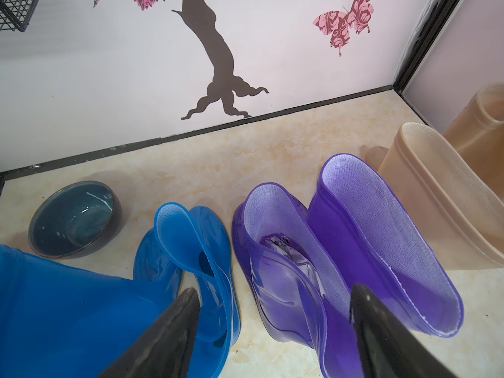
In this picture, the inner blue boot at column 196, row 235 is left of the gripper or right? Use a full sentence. To grasp the inner blue boot at column 196, row 235, the jaws have to slide left.
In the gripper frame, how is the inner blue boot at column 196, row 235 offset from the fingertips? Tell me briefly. Move 0.066 m left, 0.035 m down and 0.082 m forward.
